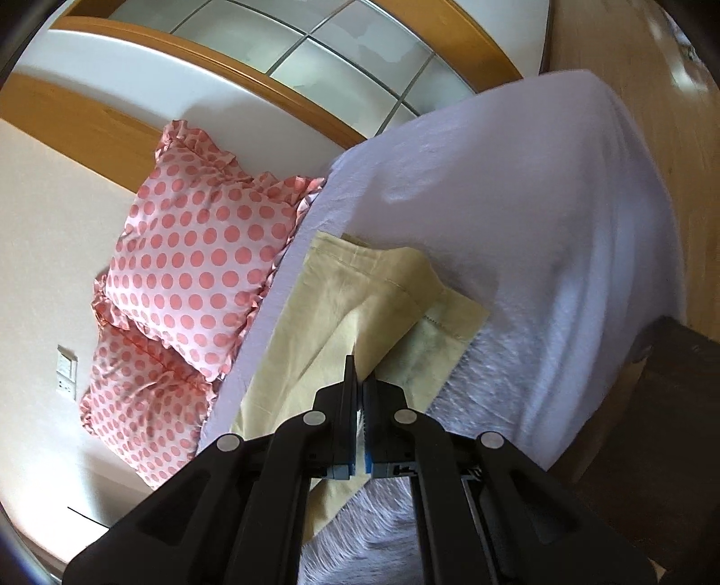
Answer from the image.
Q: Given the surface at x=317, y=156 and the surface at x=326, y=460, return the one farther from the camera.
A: the surface at x=317, y=156
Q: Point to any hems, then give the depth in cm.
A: x=405, y=288, 13 centimetres
